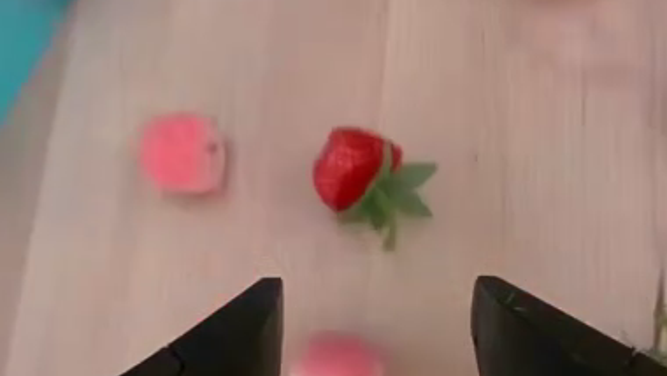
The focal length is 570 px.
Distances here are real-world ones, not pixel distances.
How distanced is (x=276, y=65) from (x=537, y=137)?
10.5 centimetres

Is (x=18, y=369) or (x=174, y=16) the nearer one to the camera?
(x=18, y=369)

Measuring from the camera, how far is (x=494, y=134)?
215mm

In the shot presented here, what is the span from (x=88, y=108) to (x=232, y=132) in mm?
66

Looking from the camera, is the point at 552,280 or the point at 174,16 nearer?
the point at 552,280

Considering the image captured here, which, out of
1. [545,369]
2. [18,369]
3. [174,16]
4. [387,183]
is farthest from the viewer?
[174,16]

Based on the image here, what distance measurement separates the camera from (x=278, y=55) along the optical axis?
234 mm

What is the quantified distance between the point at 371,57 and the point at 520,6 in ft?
0.201

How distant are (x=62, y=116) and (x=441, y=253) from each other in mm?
167

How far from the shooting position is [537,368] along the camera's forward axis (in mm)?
75

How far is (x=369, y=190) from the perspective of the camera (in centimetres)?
18.8

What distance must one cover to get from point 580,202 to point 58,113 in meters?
0.212

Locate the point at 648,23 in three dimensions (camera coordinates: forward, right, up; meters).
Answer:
(0.218, 0.118, 0.062)

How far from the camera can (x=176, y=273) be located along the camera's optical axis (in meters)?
0.216

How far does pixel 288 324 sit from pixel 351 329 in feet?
0.076

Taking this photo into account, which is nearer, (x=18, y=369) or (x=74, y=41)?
(x=18, y=369)

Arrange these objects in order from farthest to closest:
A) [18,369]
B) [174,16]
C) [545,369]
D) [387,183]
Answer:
[174,16]
[18,369]
[387,183]
[545,369]

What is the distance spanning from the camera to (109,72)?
24.2cm

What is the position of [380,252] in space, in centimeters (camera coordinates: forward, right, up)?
(20.9, 1.7, -2.4)

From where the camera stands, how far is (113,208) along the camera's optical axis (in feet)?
0.740

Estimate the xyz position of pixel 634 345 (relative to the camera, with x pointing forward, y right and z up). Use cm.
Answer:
(19.1, 10.1, -5.3)

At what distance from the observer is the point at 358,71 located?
0.747ft

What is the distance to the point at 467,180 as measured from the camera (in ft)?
0.695
